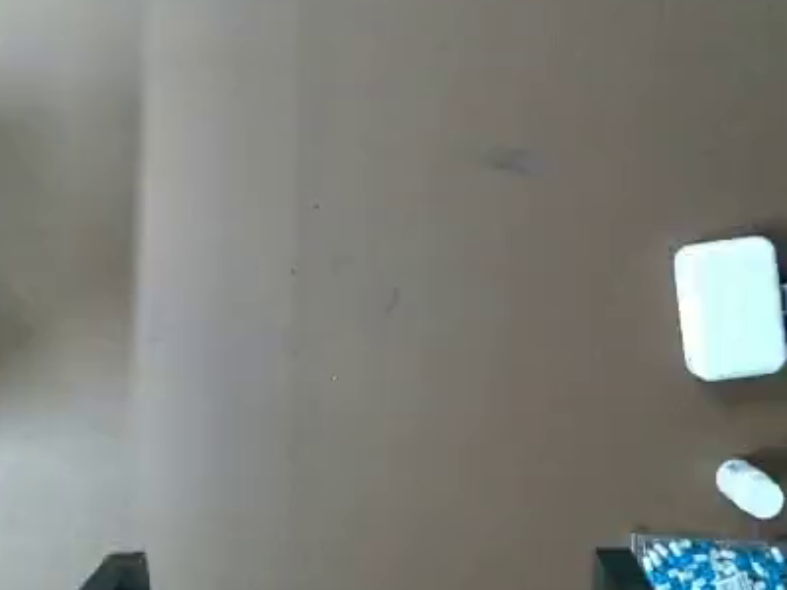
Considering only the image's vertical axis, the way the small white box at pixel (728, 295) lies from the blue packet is up.
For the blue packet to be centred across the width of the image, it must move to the left.
